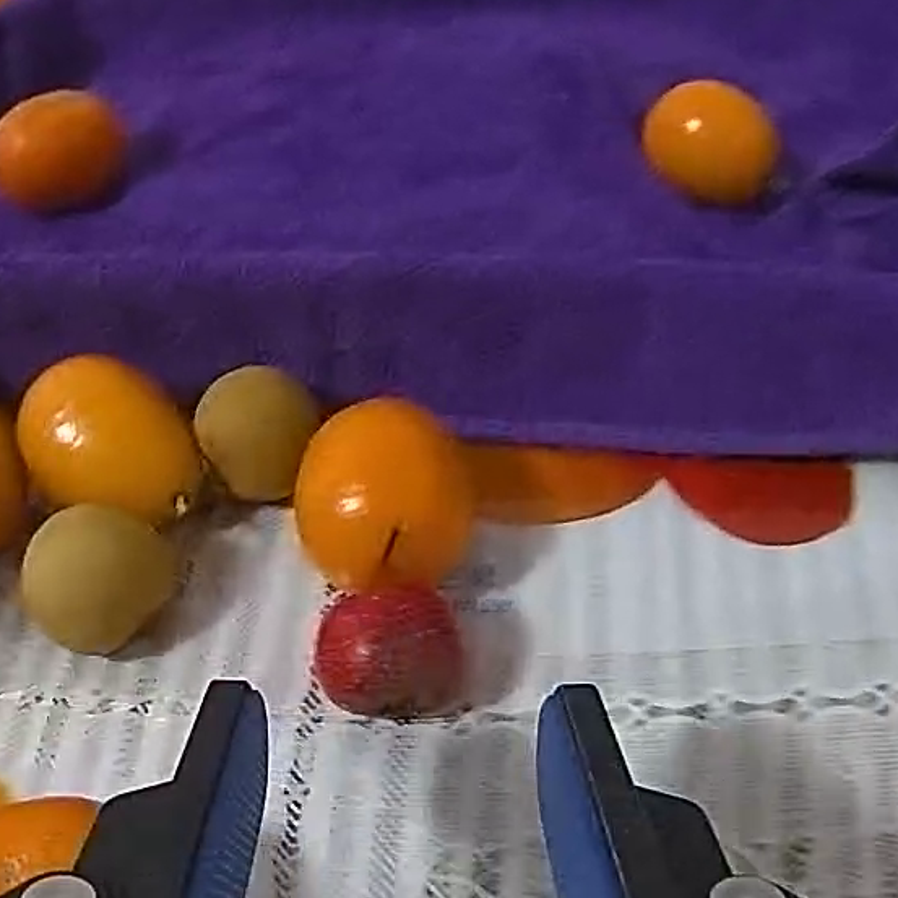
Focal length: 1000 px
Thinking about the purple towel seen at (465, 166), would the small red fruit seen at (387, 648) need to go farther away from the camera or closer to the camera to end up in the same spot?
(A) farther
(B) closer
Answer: A
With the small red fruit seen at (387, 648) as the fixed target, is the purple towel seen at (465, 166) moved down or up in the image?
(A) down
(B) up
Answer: A
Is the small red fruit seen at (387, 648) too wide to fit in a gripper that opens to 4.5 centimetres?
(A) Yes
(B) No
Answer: B
